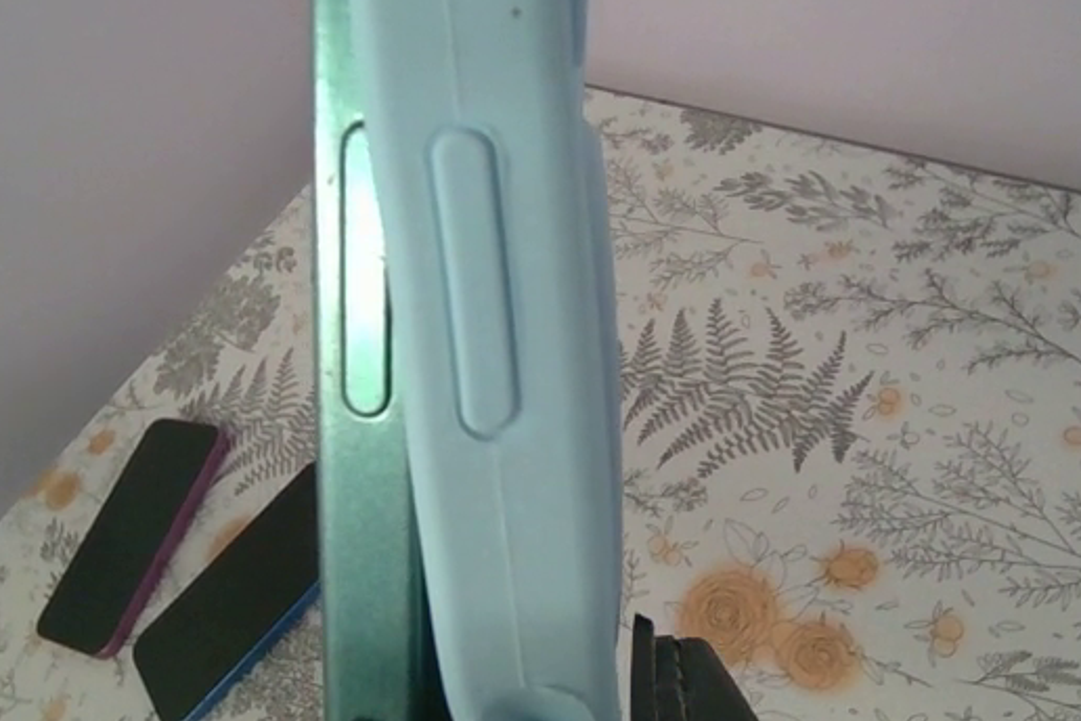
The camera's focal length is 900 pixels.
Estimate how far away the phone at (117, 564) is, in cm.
51.2
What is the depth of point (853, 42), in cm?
45.5
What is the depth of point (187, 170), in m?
0.676
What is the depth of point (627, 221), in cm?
53.9
